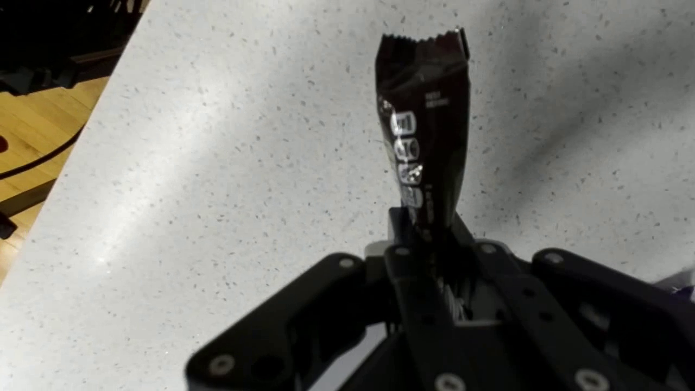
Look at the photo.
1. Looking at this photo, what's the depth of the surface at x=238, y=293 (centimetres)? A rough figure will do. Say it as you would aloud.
twenty-eight centimetres
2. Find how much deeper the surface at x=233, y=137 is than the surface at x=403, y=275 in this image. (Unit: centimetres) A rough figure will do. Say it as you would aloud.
twelve centimetres
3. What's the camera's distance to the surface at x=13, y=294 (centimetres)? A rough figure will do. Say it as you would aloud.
thirty centimetres
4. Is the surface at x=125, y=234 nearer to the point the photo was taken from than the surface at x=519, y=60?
no
